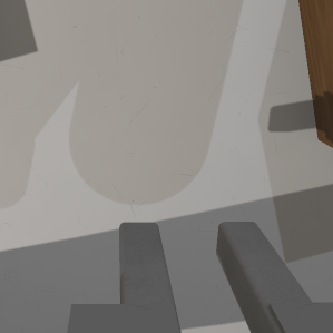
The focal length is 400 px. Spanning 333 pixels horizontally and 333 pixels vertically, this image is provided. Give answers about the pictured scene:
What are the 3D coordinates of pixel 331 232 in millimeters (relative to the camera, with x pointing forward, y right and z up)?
(280, 108, -44)

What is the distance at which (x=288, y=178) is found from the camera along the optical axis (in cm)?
26.1

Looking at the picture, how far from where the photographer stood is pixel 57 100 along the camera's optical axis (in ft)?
0.73

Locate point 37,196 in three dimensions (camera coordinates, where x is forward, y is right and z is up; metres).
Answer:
(0.241, -0.081, -0.019)

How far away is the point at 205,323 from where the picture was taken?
29.3 centimetres

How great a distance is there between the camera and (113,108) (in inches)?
9.03

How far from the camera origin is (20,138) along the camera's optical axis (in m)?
0.23

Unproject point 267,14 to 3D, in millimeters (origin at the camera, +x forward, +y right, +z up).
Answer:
(224, 55, 83)

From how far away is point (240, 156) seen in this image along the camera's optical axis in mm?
251

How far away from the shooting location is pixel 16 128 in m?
0.23

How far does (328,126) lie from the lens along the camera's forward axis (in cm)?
23.6

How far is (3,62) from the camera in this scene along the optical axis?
0.694ft
